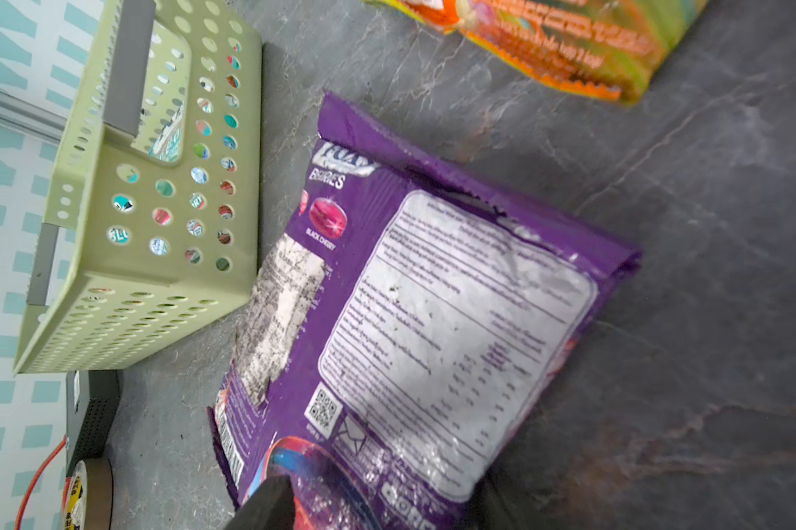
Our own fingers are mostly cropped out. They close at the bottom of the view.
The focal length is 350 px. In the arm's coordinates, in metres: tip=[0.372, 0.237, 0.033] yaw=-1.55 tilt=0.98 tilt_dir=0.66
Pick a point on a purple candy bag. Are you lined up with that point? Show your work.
Purple candy bag: pixel (432, 289)
Going straight down, the gripper lands at: (393, 500)
Gap right in the image ≈ 0.015 m
Gap up in the image ≈ 0.054 m
Image right, in the arm's axes = (cos(yaw), sin(yaw)) = (cos(-1.55), sin(-1.55)) = (0.021, -1.000)
Image up, in the arm's axes = (-sin(yaw), cos(yaw)) = (1.000, 0.021)
Move = gap right × image right + gap up × image up = 0.015 × (0.021, -1.000) + 0.054 × (1.000, 0.021) = (0.054, -0.014) m
Goal = tip + move = (0.372, 0.237) + (0.054, -0.014) = (0.426, 0.223) m
Distance to move = √(0.054² + (-0.014)²) = 0.056 m
Lined up (within 0.02 m)? 0.056 ≥ 0.02, so no
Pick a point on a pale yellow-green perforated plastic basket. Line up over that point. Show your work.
Pale yellow-green perforated plastic basket: pixel (153, 191)
Going straight down, the gripper lands at: (393, 500)
Gap right in the image ≈ -0.114 m
Gap up in the image ≈ 0.116 m
Image right, in the arm's axes = (cos(yaw), sin(yaw)) = (cos(-1.55), sin(-1.55)) = (0.021, -1.000)
Image up, in the arm's axes = (-sin(yaw), cos(yaw)) = (1.000, 0.021)
Move = gap right × image right + gap up × image up = -0.114 × (0.021, -1.000) + 0.116 × (1.000, 0.021) = (0.114, 0.116) m
Goal = tip + move = (0.372, 0.237) + (0.114, 0.116) = (0.486, 0.353) m
Distance to move = √(0.114² + 0.116²) = 0.163 m
Lined up to begin with (within 0.02 m)? 0.163 ≥ 0.02, so no
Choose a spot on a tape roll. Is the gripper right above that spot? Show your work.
Tape roll: pixel (91, 489)
Going straight down, the gripper lands at: (393, 500)
Gap right in the image ≈ -0.378 m
Gap up in the image ≈ -0.049 m (measured in the arm's xy plane; from this camera angle, the point appears above the landing spot)
Image right, in the arm's axes = (cos(yaw), sin(yaw)) = (cos(-1.55), sin(-1.55)) = (0.021, -1.000)
Image up, in the arm's axes = (-sin(yaw), cos(yaw)) = (1.000, 0.021)
Move = gap right × image right + gap up × image up = -0.378 × (0.021, -1.000) + (-0.049) × (1.000, 0.021) = (-0.057, 0.377) m
Goal = tip + move = (0.372, 0.237) + (-0.057, 0.377) = (0.315, 0.614) m
Distance to move = √((-0.057)² + 0.377²) = 0.381 m
Lined up (within 0.02 m)? 0.381 ≥ 0.02, so no
